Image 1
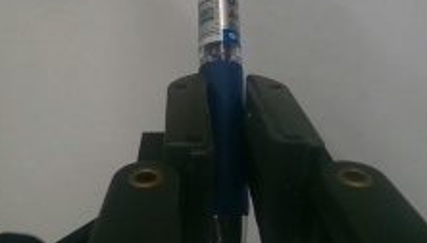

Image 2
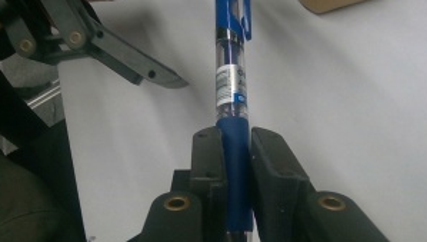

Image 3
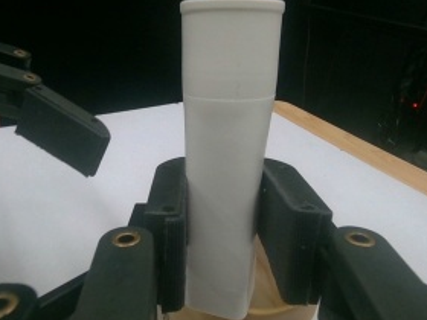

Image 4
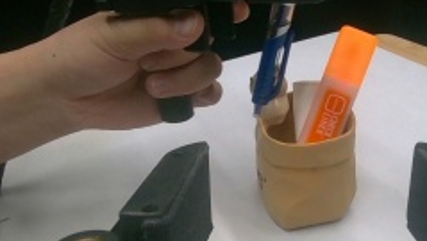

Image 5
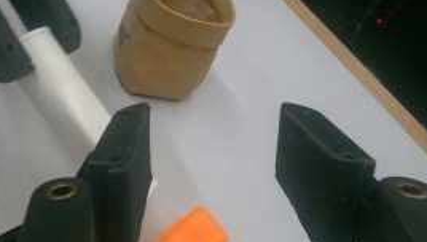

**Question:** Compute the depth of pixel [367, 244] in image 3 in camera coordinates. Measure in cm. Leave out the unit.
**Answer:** 6.9

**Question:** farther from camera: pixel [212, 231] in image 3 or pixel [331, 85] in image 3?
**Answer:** pixel [331, 85] in image 3

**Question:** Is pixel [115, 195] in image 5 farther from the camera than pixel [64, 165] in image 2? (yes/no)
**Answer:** no

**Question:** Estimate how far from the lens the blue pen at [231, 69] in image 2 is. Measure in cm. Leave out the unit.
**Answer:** 9.9

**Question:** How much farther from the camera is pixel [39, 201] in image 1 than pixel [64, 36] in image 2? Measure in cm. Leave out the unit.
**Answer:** 3.3

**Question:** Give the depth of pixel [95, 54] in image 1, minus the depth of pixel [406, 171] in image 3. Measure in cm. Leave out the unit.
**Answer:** -24.7

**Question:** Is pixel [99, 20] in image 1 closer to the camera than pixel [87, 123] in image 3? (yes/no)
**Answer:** no

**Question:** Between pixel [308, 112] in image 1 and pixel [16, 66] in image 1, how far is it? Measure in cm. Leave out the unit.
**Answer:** 13.6

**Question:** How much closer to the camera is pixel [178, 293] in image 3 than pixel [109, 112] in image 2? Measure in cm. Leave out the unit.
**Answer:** 14.4

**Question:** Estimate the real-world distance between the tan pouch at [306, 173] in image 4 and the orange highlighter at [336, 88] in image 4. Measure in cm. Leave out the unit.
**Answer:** 6.0

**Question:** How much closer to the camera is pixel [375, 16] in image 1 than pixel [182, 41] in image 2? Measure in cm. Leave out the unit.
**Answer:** 4.6

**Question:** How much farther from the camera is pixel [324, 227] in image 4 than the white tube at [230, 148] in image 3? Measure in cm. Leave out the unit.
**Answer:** 19.0

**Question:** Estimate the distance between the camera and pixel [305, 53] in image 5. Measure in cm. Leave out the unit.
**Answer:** 43.0

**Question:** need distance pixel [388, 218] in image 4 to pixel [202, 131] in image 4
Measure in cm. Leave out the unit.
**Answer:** 21.0

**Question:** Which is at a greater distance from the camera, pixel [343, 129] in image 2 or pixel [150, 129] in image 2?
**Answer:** pixel [150, 129] in image 2

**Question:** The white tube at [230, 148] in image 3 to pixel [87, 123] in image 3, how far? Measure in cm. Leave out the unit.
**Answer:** 8.0

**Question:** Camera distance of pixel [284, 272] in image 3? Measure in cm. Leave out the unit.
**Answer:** 7.7

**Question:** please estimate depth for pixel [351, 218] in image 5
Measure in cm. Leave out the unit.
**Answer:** 7.6

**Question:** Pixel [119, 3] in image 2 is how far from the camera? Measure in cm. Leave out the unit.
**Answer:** 28.0

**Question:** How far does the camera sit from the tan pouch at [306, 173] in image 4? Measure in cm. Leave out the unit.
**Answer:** 24.3

